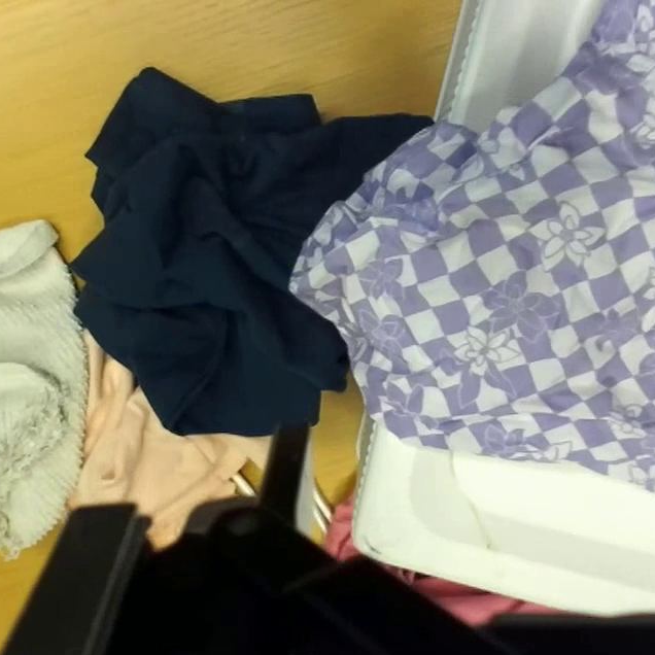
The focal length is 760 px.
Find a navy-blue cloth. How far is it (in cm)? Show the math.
Location: (223, 173)
Endpoints: (203, 432), (266, 98)
Size in pixels = sqrt((266 - 203)^2 + (432 - 98)^2) = 340 px
Real size: about 22.6 cm
Distance from the camera = focal length * real size / size in pixels = 760 * 22.6 / 340 = 50.5 cm
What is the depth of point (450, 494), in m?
0.399
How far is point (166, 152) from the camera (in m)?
0.464
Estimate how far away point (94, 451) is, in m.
0.522
